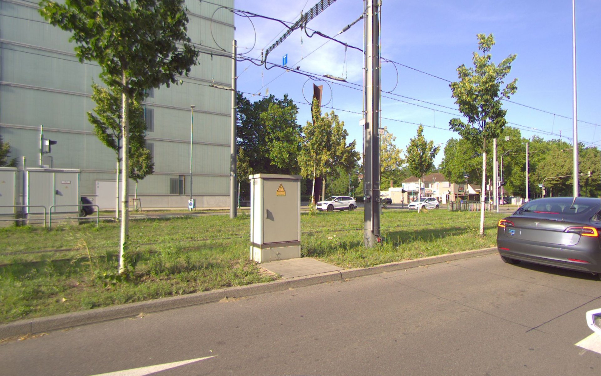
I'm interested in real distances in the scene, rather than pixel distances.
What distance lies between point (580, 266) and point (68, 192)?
1614cm

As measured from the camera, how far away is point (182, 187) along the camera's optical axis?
116ft

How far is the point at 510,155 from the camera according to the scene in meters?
65.2

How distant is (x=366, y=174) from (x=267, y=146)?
3707 cm

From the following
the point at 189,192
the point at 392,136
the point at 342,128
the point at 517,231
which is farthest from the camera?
the point at 392,136

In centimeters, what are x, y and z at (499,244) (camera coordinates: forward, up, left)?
(624, -106, -398)

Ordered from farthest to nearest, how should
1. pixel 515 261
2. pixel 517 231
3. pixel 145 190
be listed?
pixel 145 190 → pixel 515 261 → pixel 517 231

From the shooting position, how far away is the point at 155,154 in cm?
3387

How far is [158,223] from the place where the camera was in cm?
1328

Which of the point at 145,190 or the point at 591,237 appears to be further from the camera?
the point at 145,190

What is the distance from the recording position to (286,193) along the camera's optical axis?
20.5ft

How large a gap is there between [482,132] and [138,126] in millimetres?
13371

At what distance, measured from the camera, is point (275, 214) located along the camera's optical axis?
20.0 feet

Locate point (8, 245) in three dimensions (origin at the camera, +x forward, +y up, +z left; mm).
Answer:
(7794, -1347, 7446)

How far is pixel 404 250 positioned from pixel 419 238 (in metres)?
2.49

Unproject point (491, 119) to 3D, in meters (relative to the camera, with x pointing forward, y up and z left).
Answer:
(9.18, 2.03, -5.61)

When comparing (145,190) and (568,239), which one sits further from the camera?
(145,190)

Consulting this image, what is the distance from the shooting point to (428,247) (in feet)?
24.0

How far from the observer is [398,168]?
147 ft

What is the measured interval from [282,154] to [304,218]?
24648 mm

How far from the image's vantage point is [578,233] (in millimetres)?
5189

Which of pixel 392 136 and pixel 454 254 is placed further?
pixel 392 136

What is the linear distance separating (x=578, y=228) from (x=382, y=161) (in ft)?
117
